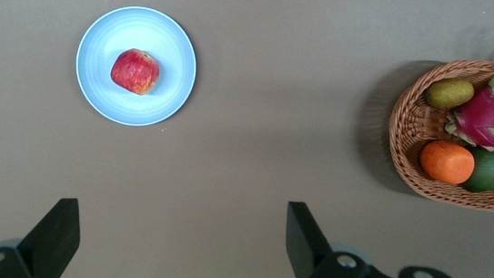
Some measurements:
- Looking down from my wrist, is the apple at pixel (135, 71) off to my left?
- yes
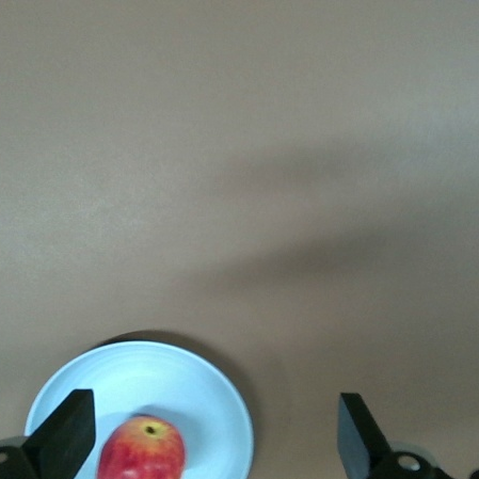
- Looking down from my wrist, is the blue plate at pixel (134, 378) off to my left?
- yes
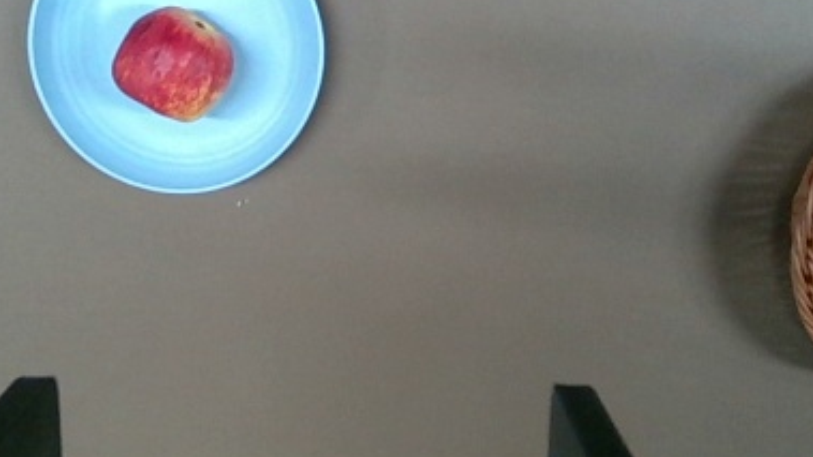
- Looking down from my wrist, is the apple at pixel (172, 61) off to my left?
- yes
